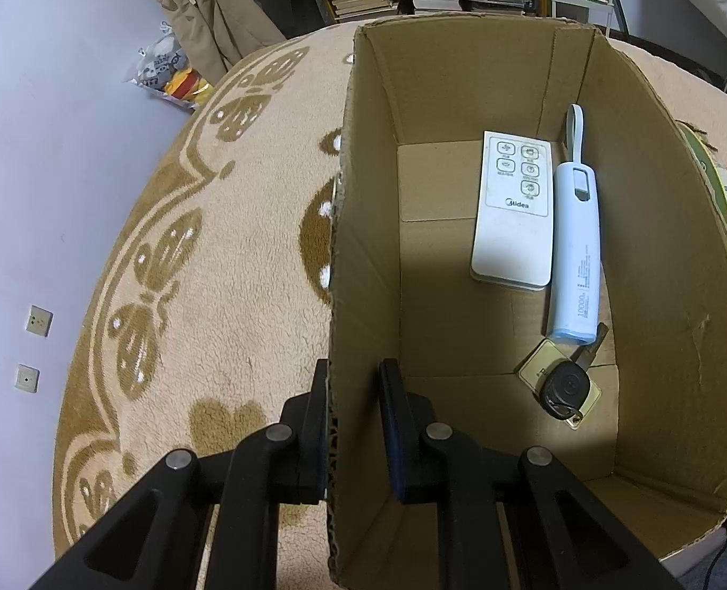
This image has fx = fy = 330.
Operator: Locate a light blue power bank and estimate the distance from the camera (cm). Answer "null" if you can't see it.
Robot: [576, 257], 15 centimetres
Operator: Point to the white Midea remote, then give the depth in cm. Answer "null" if you can't see it.
Robot: [511, 210], 18 centimetres
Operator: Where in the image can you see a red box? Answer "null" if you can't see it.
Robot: null
